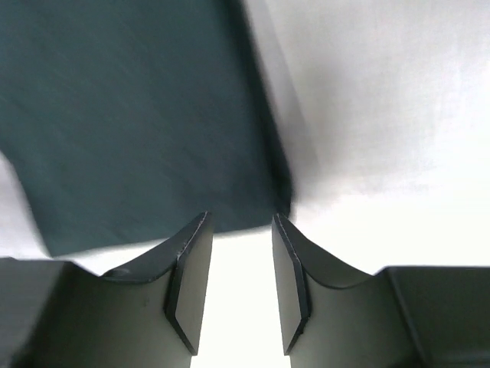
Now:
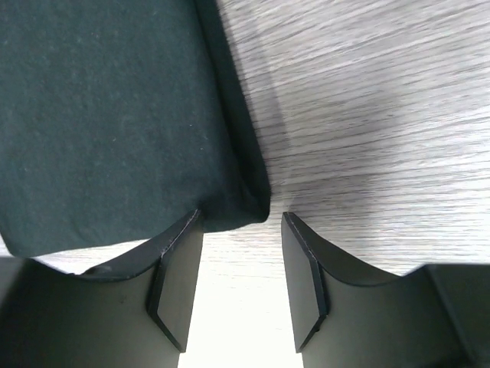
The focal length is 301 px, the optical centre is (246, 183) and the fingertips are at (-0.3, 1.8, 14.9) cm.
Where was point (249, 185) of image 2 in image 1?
[274, 179]
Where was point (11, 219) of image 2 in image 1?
[52, 222]
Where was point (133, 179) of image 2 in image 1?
[168, 184]
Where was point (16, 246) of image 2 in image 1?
[51, 243]
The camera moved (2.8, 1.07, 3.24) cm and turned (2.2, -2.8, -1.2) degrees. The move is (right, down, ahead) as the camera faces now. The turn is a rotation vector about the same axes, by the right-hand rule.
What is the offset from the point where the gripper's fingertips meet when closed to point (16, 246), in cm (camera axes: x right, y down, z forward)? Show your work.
Same point in image 1: (51, 243)
Lens distortion: small
Corrected for the turn = (51, 243) rotated by (-2.2, 2.8, 1.2) degrees = (69, 249)
Disparity in x = 69 - 16 = 53 px
Pixels from centre = 69 - 246 = -177 px
Depth = (focal length * move right - pixels from centre * move ahead) / disparity = (301 * 2.8 - (-177) * 3.24) / 53 = (842.8 - (-573.48)) / 53 = 1416.28 / 53 = 26.7 cm
Right of the camera: about -20.7 cm
Down from the camera: about 5.7 cm
From the fingertips = (right, down, depth) - fingertips = (-20.7, 5.7, 26.7) - (-0.3, 1.8, 14.9) = (-20.4, 3.9, 11.8) cm
Would closing now pinch that exact spot? no
